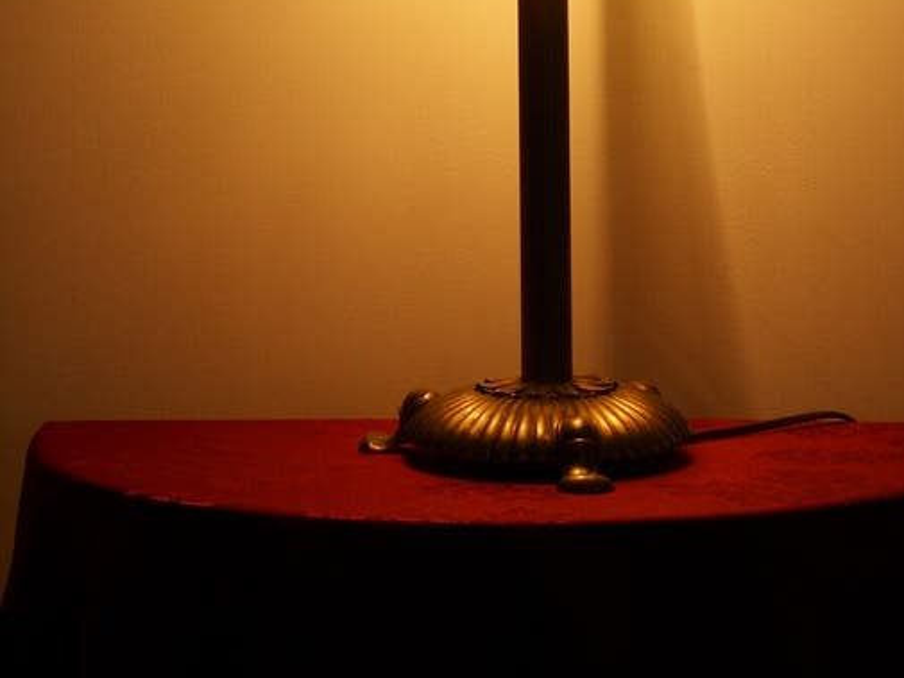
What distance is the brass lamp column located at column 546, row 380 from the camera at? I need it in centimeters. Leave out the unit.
178
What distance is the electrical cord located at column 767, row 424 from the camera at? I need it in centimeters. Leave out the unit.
188
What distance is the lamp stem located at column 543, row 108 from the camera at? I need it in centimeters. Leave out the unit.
178
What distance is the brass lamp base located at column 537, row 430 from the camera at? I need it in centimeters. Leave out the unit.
174
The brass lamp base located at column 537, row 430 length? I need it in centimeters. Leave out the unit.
18
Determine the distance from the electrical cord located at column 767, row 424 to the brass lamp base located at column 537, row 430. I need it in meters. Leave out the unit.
0.19
